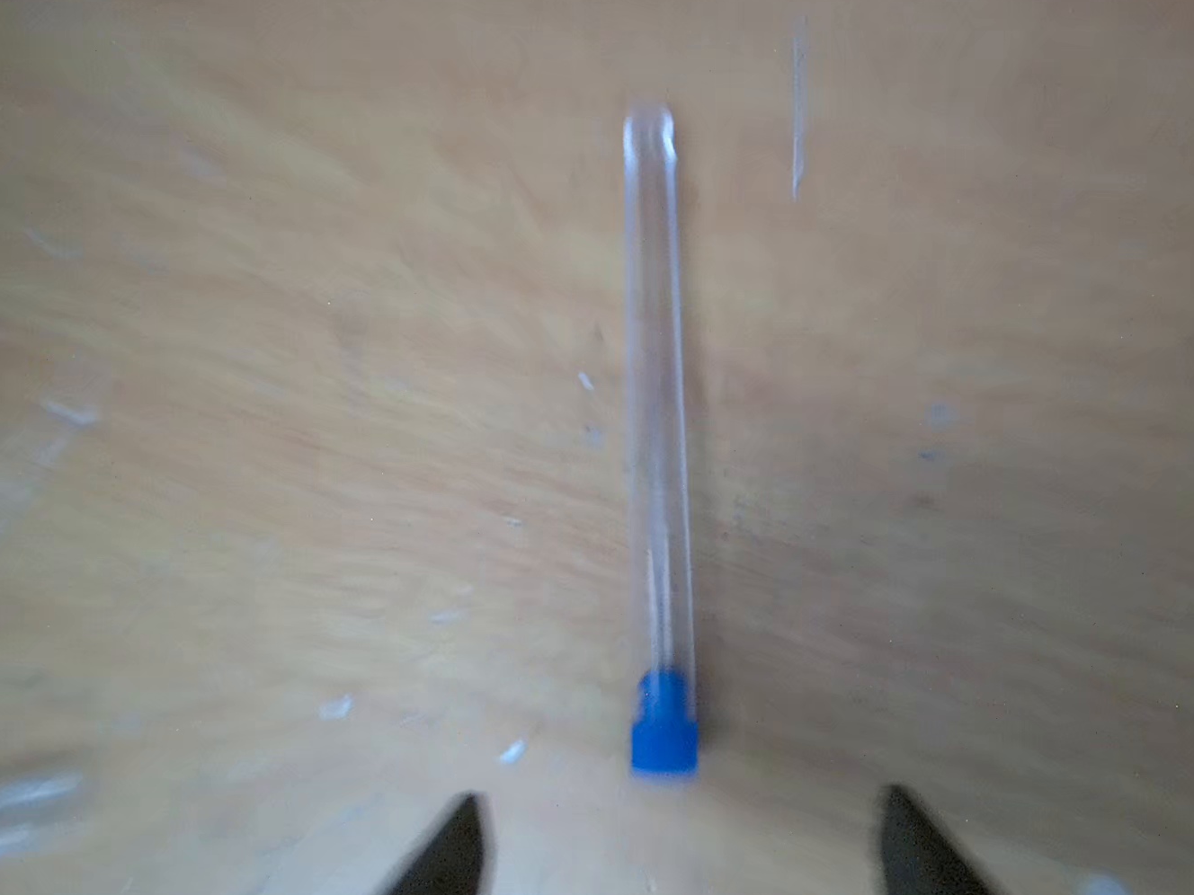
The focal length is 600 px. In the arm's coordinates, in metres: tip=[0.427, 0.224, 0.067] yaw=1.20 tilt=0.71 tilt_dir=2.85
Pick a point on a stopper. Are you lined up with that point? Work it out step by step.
Stopper: pixel (663, 724)
Spot straight below the gripper: (685, 768)
Offset right in the picture ~ -0.005 m
Offset up in the picture ~ 0.009 m
Picture right, in the arm's axes = (cos(yaw), sin(yaw)) = (cos(1.20), sin(1.20)) = (0.362, 0.932)
Picture up, in the arm's axes = (-sin(yaw), cos(yaw)) = (-0.932, 0.362)
Move = offset right * picture right + offset up * picture up = -0.005 * (0.362, 0.932) + 0.009 * (-0.932, 0.362) = (-0.010, -0.001) m
Target = tip + move = (0.427, 0.224) + (-0.010, -0.001) = (0.417, 0.223) m
Distance to move = sqrt((-0.010)**2 + (-0.001)**2) = 0.010 m
Lined up (within 0.02 m)? 0.010 < 0.02, so yes
